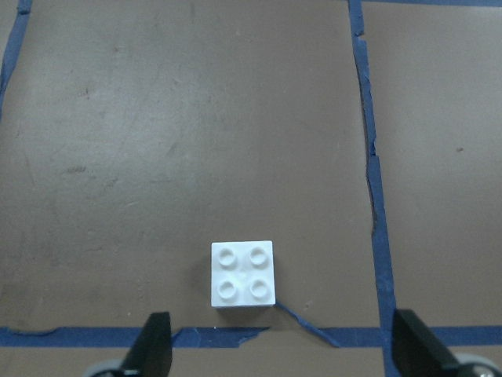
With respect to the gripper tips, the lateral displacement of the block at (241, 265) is 0.018 meters to the left.
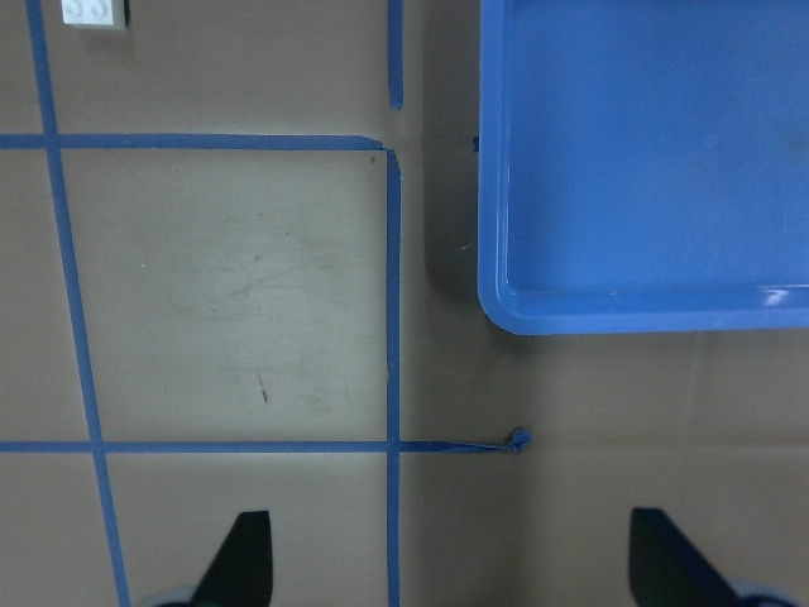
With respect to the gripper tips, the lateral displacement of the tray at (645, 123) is 0.153 meters to the right.
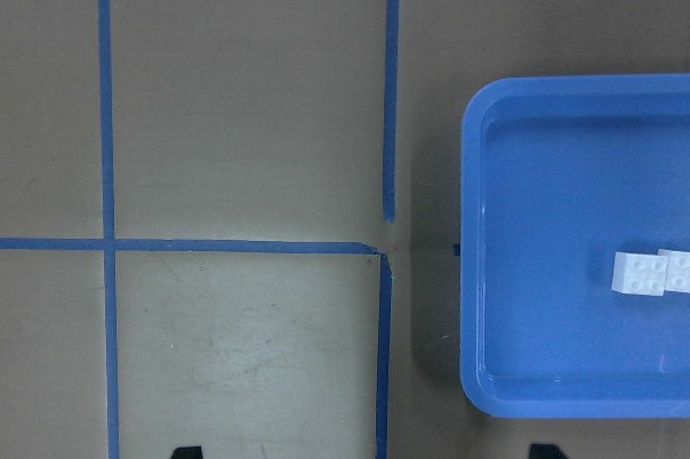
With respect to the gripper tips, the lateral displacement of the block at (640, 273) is 0.235 meters to the right.
